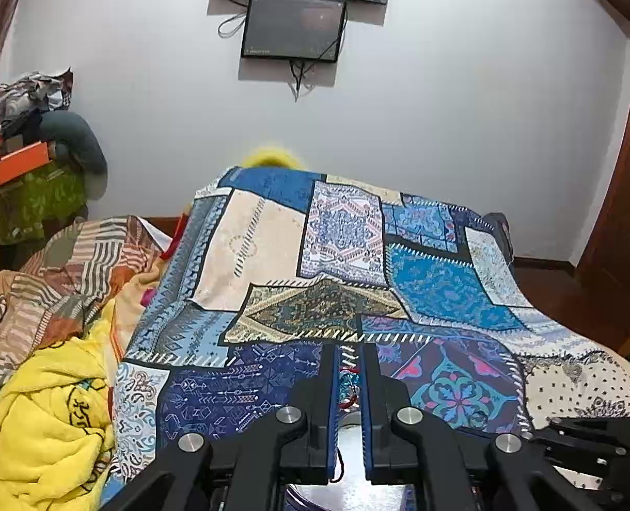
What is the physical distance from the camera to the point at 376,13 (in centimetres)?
106.4

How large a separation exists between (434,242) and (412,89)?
923mm

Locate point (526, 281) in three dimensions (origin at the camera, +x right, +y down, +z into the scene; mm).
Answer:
(1340, 150, 1695)

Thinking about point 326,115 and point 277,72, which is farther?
point 326,115

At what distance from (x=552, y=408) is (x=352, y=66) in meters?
1.37

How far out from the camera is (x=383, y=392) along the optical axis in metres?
0.09

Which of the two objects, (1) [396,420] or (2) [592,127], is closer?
(1) [396,420]

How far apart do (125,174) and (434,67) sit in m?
1.55

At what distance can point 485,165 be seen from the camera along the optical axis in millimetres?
1438

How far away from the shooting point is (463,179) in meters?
1.48

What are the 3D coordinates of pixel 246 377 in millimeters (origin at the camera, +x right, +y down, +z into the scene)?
(-71, 122, 299)

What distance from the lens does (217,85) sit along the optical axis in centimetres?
120.3

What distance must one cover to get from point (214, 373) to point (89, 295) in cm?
59.1

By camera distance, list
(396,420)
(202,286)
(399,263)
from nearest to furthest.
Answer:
1. (396,420)
2. (202,286)
3. (399,263)

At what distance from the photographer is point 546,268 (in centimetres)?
179.7

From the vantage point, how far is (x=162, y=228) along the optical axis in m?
0.86

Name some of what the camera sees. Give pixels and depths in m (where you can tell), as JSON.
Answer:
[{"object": "blue patchwork cloth", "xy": [329, 262], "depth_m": 0.594}, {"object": "yellow towel", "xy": [50, 432]}, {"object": "red string", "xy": [350, 388]}]

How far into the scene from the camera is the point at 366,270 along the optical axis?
596 millimetres
